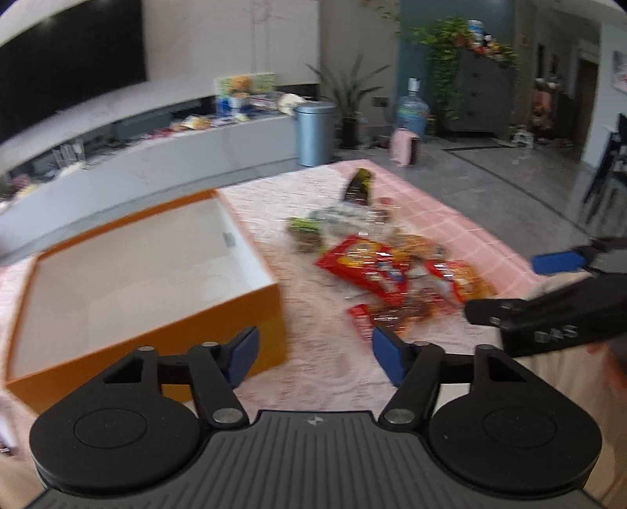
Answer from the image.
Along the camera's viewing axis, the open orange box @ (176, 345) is 20.2 cm out.
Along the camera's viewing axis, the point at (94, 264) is 32.2 cm out.
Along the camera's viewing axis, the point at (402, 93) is 223.1 cm out.
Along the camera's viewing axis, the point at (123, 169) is 137.8 cm out.
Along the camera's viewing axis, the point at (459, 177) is 172.4 cm out.
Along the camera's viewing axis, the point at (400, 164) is 184.0 cm out.
